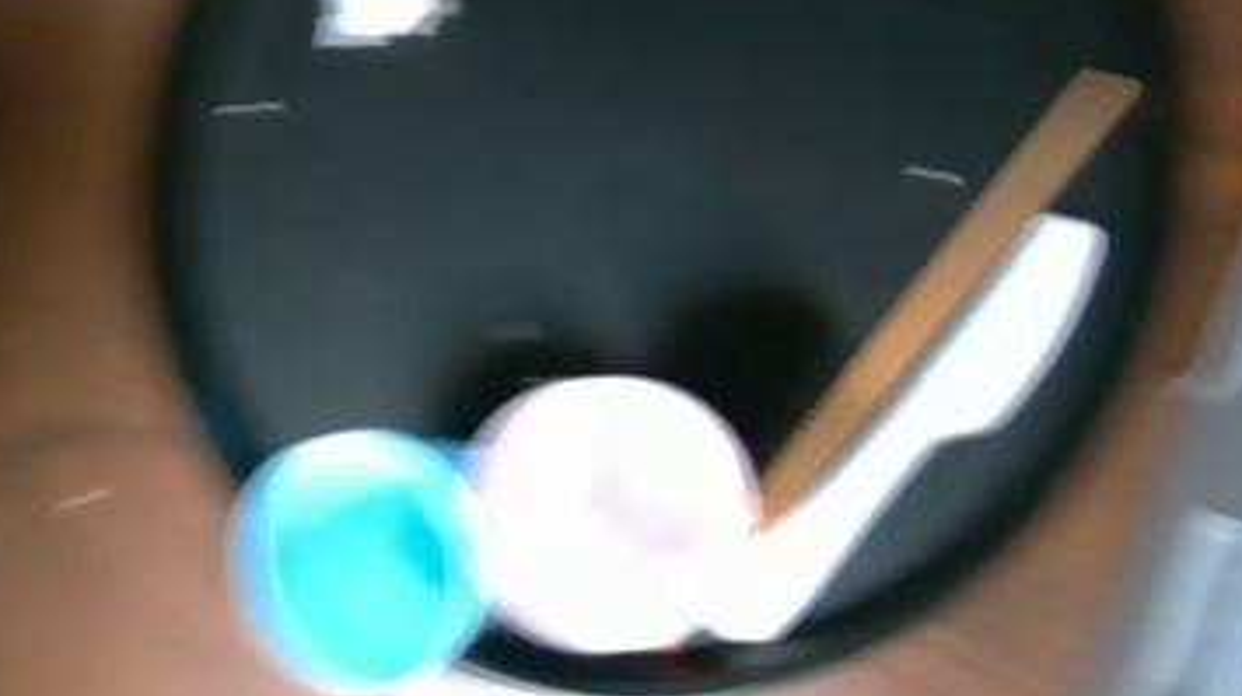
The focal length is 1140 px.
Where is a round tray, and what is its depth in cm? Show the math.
Position in the image: (610, 183)
Endpoints: (159, 258), (1159, 258)
Apparent span = 1159 - 159 = 1000 px
Actual span ≈ 35.1 cm
Distance from the camera = focal length * actual span / apparent span = 1140 * 35.1 / 1000 = 40.0 cm
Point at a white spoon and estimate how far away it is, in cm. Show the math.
Position in the image: (998, 348)
Endpoints: (736, 638), (1102, 232)
Apparent span = sqrt((1102 - 736)^2 + (638 - 232)^2) = 547 px
Actual span ≈ 17.6 cm
Distance from the camera = focal length * actual span / apparent span = 1140 * 17.6 / 547 = 36.7 cm
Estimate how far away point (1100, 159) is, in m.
0.357
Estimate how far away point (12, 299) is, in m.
0.462
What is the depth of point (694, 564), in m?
0.315
